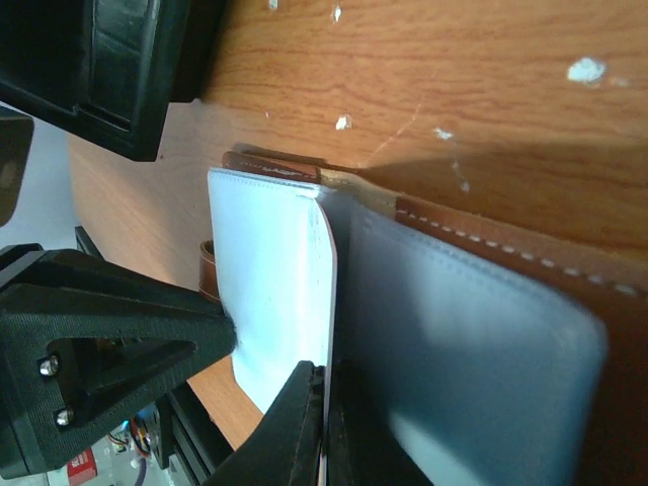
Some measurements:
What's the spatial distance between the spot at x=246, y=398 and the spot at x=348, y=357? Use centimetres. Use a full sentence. Taking depth into account, the spot at x=246, y=398 and the spot at x=348, y=357 are 9 centimetres apart.
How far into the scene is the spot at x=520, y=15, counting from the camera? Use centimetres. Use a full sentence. The distance from the camera to the spot at x=520, y=15 comes out to 7 centimetres.
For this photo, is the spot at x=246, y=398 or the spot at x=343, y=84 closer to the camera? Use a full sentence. When the spot at x=246, y=398 and the spot at x=343, y=84 are compared by distance to the camera, the closer is the spot at x=343, y=84.
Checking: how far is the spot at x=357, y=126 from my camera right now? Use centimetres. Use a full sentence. From the viewpoint of this photo, the spot at x=357, y=126 is 10 centimetres away.
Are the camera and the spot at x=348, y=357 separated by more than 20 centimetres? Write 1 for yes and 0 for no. 0
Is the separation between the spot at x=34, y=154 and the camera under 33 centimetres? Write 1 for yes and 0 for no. 0
